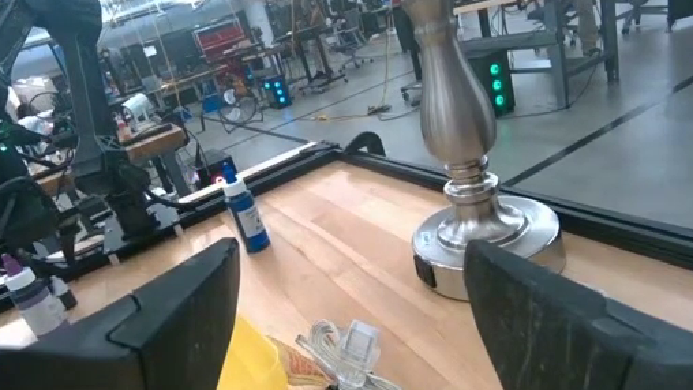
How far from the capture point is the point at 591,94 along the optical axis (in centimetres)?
310.7

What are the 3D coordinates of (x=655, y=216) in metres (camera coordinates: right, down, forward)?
(1.137, 0.078, 1.701)

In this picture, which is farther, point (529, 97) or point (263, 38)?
point (263, 38)

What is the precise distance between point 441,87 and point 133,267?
0.52 m

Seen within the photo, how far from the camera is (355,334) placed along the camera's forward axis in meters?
0.34

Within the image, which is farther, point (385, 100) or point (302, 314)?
point (385, 100)

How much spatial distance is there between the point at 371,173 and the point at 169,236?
0.35 metres

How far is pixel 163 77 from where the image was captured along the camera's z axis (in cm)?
396.5

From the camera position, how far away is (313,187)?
746 millimetres

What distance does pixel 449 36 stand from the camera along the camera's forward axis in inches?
13.74

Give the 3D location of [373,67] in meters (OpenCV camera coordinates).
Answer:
(0.270, -1.342, 4.677)

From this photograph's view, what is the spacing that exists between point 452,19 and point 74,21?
567mm

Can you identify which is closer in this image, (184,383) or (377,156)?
(184,383)

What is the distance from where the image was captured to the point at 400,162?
68.2cm

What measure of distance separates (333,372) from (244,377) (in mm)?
71

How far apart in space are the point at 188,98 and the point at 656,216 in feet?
12.09

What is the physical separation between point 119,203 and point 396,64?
422.6 cm

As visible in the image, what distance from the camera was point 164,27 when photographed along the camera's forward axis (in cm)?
390.0

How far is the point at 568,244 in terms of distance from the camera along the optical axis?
42.1cm

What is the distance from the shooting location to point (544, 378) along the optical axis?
80mm

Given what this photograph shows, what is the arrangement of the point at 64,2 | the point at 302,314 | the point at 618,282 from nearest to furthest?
the point at 618,282
the point at 302,314
the point at 64,2

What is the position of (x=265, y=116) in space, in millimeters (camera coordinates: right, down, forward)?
(-796, -763, 4257)

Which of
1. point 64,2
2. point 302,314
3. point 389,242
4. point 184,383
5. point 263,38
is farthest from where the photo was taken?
point 263,38
